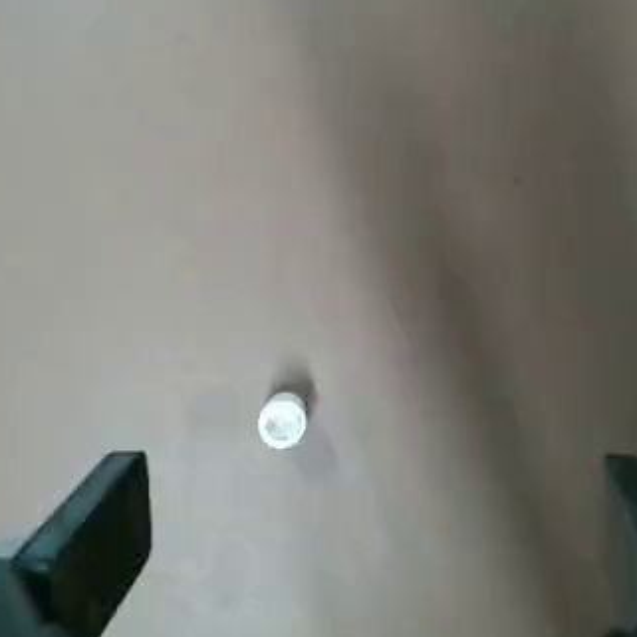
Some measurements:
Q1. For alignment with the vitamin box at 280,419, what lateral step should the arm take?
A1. left: 99 mm

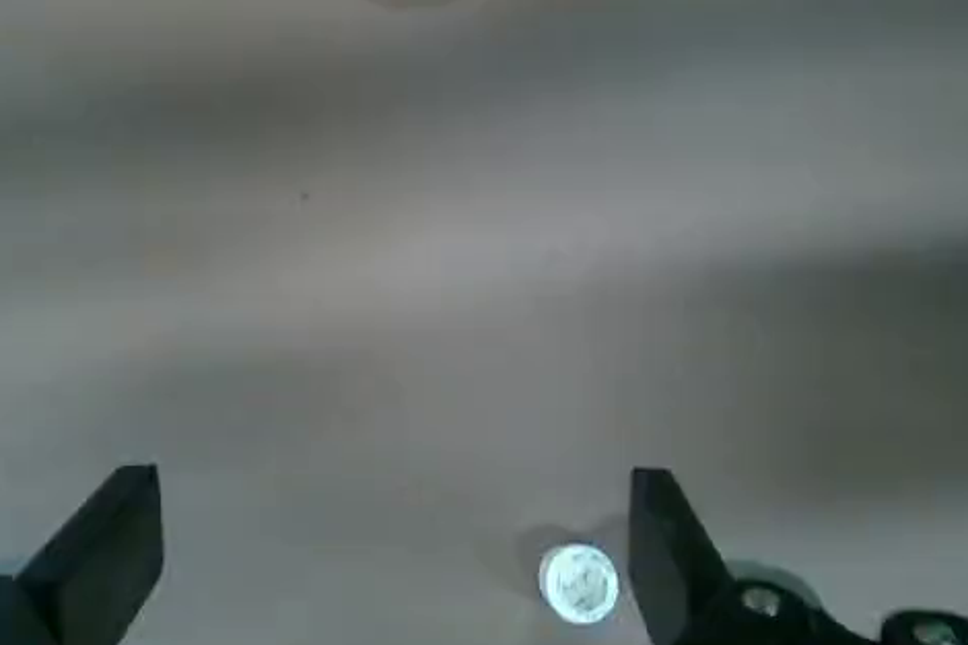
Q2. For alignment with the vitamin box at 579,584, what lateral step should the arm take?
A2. right: 68 mm

